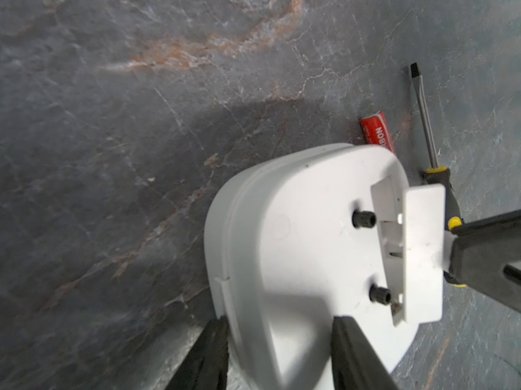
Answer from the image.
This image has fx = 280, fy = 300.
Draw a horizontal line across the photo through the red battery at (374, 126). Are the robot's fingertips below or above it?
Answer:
In the photo, the robot's fingertips are below the red battery at (374, 126).
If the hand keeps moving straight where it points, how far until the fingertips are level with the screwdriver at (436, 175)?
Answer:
About 4.8 inches, forward only.
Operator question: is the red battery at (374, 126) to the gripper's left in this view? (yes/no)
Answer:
no
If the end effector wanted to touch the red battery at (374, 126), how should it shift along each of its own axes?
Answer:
It's 2.3 inches right, 1.4 inches up and 3.9 inches forward.
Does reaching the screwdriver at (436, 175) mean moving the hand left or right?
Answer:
It's right for the screwdriver at (436, 175).
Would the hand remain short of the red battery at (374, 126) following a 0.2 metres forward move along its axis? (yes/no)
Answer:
no
